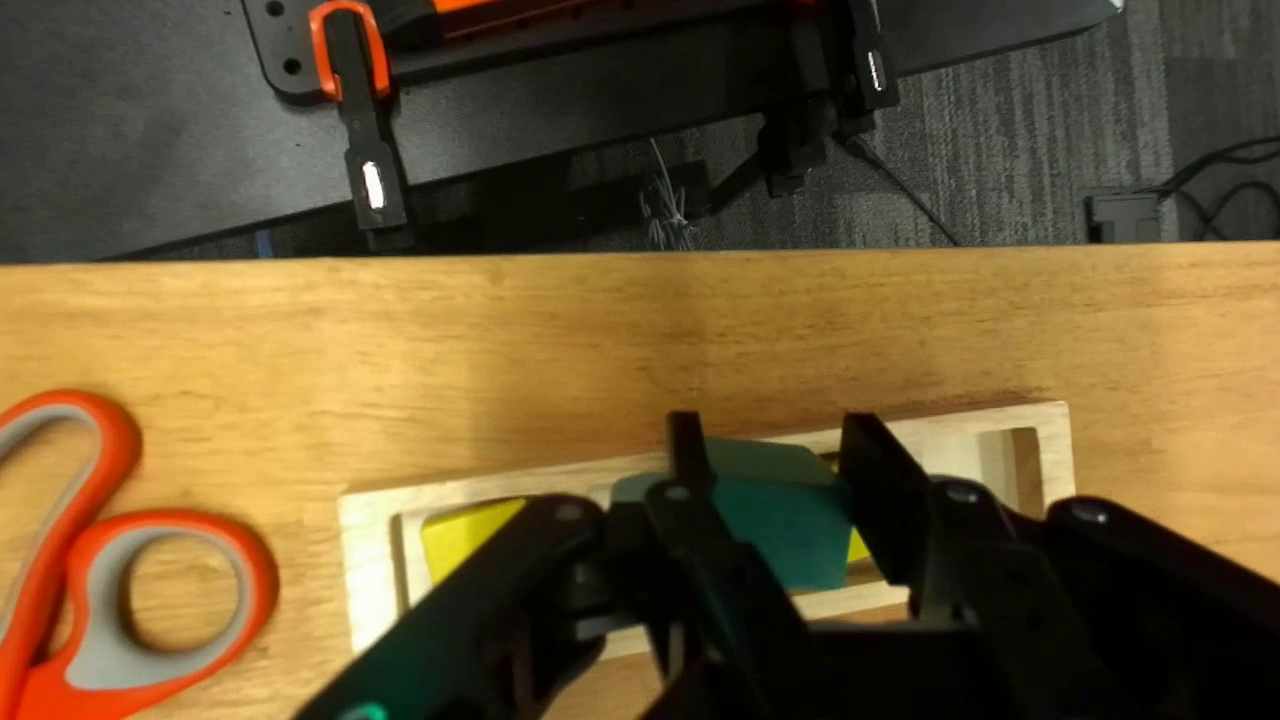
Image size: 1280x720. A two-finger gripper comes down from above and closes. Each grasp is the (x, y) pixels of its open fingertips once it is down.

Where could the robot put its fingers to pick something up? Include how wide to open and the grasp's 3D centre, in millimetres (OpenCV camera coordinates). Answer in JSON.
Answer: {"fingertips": [[967, 372], [977, 488]], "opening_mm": 37, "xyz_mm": [104, 21, 233]}

